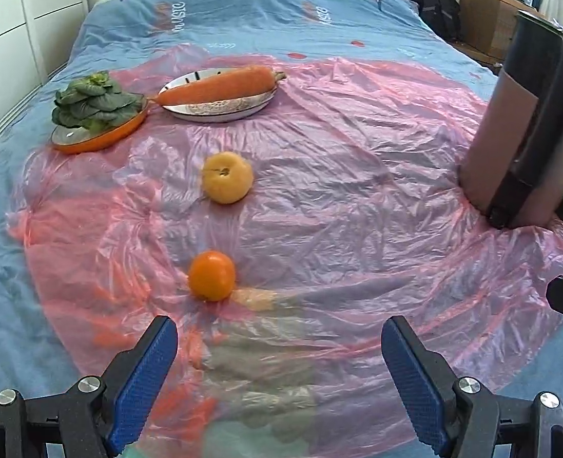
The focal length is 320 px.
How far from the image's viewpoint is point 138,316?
21.8 cm

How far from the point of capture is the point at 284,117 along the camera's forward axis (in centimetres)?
41.8

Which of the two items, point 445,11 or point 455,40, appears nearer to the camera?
point 445,11

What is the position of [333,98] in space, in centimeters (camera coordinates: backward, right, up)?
(-45.7, 8.2, 20.2)

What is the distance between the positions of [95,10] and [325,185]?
4.162 ft

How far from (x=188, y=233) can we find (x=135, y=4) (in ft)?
3.730

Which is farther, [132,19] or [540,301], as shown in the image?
[132,19]

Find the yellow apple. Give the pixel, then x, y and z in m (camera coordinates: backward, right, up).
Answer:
(227, 177), at (-0.296, -0.051, 0.049)

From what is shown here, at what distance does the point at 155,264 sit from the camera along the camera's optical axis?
0.254 metres

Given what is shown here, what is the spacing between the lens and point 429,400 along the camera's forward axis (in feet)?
0.226

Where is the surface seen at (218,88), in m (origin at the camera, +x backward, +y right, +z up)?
(-0.432, -0.093, 0.210)

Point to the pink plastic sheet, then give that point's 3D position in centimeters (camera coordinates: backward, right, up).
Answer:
(326, 208), at (-30.4, 4.4, 2.0)

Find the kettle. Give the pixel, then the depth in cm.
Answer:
(537, 131), 18.7 cm

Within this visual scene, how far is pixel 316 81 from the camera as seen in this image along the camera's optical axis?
51.6cm

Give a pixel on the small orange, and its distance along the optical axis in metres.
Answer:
(212, 275), 0.233 metres

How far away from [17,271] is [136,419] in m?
0.289

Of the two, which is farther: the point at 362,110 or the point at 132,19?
the point at 132,19

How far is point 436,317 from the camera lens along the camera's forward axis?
222 mm

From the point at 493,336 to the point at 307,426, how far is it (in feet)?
0.552

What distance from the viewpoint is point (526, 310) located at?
0.218 m

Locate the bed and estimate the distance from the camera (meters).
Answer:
[224, 18], 0.900 meters

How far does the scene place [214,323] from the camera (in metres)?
0.223

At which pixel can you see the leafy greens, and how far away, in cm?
(95,106), 37.7 cm
